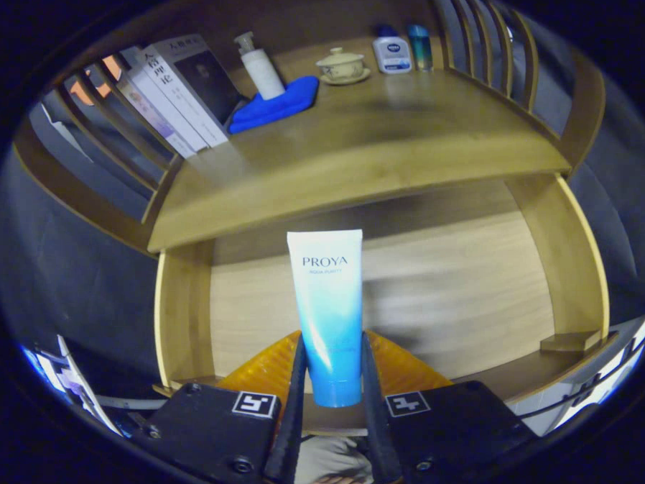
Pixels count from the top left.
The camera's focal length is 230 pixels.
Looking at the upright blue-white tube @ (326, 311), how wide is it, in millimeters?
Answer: 34 millimeters
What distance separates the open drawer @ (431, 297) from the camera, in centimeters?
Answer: 24.1 centimeters
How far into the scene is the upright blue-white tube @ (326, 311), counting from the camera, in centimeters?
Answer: 11.4 centimeters
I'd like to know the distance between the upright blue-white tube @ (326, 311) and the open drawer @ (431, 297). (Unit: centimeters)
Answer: 17.2 centimeters
